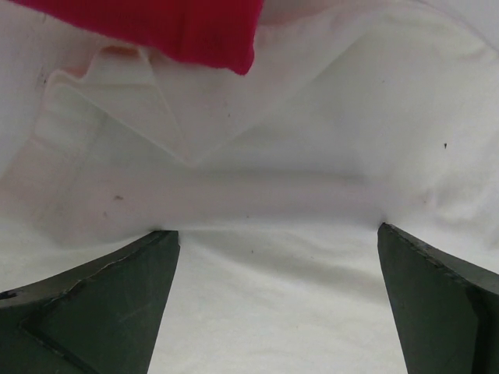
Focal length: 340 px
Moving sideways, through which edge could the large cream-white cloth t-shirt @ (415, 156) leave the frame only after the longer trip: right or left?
left
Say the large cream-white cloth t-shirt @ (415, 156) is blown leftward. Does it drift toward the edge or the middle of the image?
the middle
